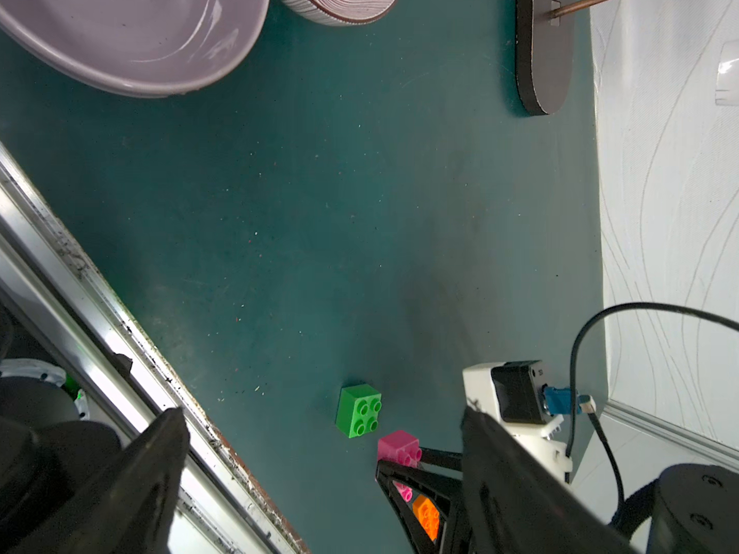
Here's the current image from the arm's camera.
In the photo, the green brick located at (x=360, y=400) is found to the right of the gripper.
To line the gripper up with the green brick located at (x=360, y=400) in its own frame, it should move 1 inch right and 6 inches down.
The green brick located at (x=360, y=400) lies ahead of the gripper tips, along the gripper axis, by 6 inches.
